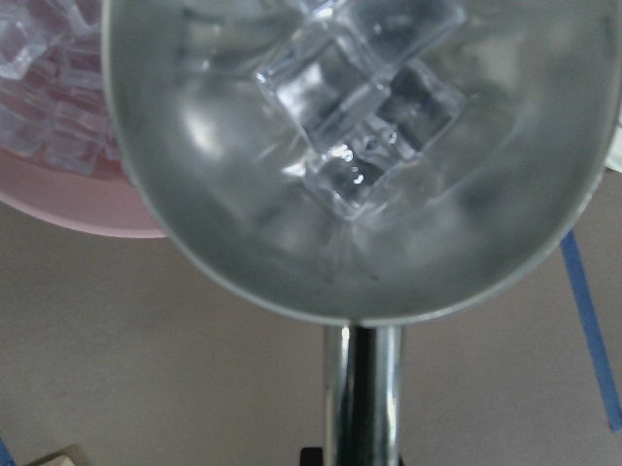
So how far away from us is the steel scoop at [233, 228] in this picture? (Unit: m) Digits only. Not visible? Then just say "none". 0.109
I'd like to know which is nearer the camera: the spot at [484, 279] or the spot at [165, 365]. spot at [484, 279]
Give the pixel coordinates of a pink bowl. Not visible? Then just say "none". [69, 209]
Give the pixel coordinates of the brown table. Not visible? Then just say "none". [147, 368]
How far off is the spot at [212, 259] from whoever took this picture? (Unit: m) Digits only. 0.103
